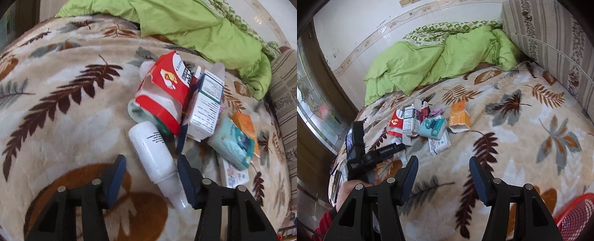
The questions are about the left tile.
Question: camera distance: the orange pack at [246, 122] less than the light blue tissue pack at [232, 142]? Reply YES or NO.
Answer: NO

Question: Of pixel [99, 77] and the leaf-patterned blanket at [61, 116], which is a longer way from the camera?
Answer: That would be pixel [99, 77].

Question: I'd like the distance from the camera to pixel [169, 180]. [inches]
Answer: Looks like 4.0 in.

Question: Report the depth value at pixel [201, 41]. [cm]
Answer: It's about 38.0 cm away.

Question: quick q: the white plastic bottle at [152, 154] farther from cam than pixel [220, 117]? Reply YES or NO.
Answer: NO

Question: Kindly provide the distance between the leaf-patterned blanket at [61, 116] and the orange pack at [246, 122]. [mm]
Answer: roughly 312 mm

